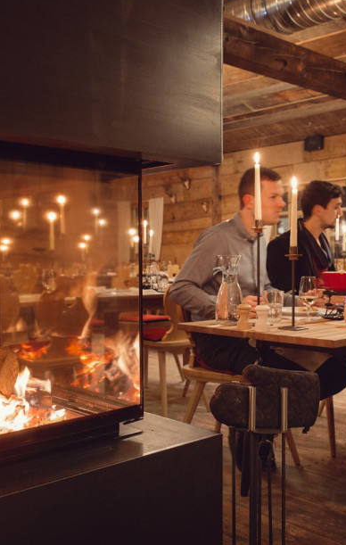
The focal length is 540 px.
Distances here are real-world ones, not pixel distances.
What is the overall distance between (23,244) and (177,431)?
24.3 inches

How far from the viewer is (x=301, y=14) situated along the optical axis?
11.4ft

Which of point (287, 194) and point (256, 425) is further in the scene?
point (287, 194)

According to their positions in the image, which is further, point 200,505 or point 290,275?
point 290,275

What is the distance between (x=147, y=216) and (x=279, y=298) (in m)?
6.88

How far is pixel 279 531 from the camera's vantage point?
1821mm

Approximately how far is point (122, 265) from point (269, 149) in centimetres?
626

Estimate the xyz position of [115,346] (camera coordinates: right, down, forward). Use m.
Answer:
(-0.16, 0.20, 1.48)

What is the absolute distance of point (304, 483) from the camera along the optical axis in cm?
223

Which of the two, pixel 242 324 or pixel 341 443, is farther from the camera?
pixel 341 443

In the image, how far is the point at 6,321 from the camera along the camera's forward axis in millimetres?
1309

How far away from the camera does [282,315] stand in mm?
2428

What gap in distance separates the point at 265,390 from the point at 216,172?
6788 millimetres

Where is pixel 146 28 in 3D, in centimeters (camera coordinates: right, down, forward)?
(-6, -59, 131)

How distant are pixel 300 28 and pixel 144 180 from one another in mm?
5425

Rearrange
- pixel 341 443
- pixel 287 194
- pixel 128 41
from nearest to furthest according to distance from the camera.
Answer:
1. pixel 128 41
2. pixel 341 443
3. pixel 287 194

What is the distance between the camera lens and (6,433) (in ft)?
3.82

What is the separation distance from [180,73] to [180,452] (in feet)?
3.09

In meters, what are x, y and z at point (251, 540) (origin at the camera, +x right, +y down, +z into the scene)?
(0.16, 0.56, 1.11)

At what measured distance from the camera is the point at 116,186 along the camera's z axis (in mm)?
1469

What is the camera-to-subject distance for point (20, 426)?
1.27 m

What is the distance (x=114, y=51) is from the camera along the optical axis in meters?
1.26

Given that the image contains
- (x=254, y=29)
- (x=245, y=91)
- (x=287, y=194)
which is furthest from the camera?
(x=287, y=194)
